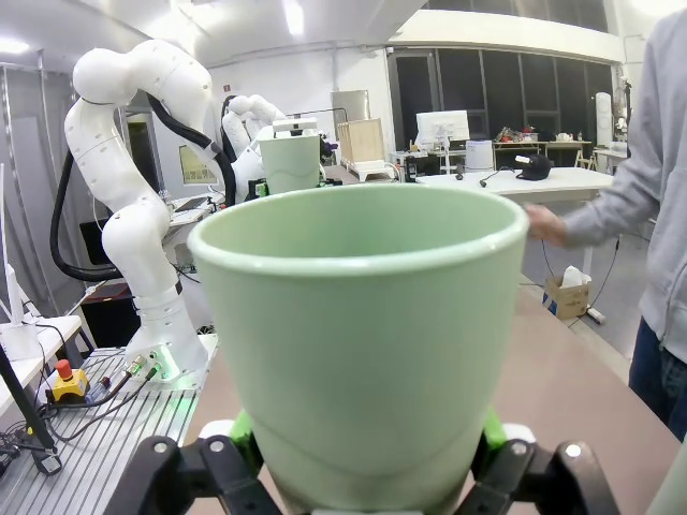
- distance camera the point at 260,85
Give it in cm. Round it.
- I'd say 523 cm.
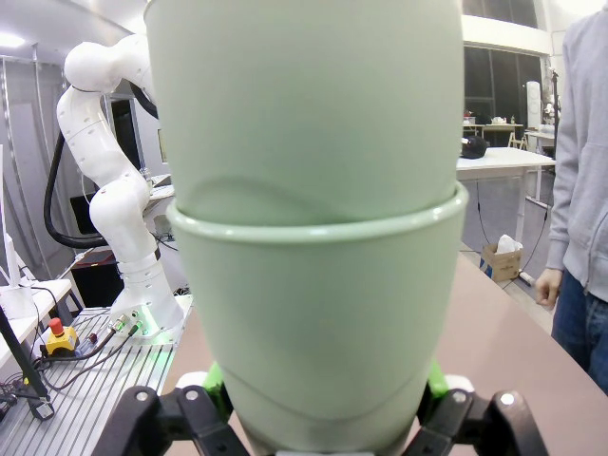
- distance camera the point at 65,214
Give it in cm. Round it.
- I'd say 380 cm.
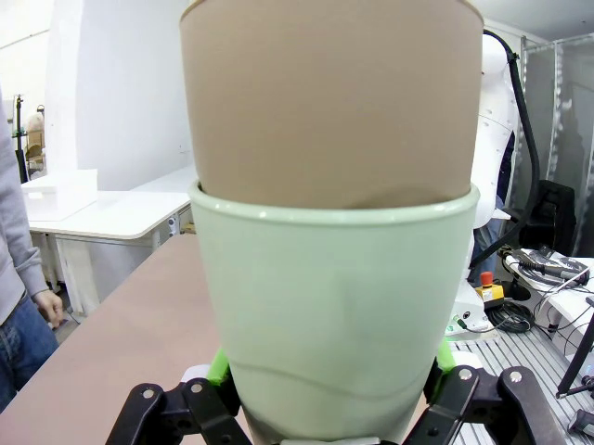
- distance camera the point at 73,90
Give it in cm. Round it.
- I'd say 147 cm.
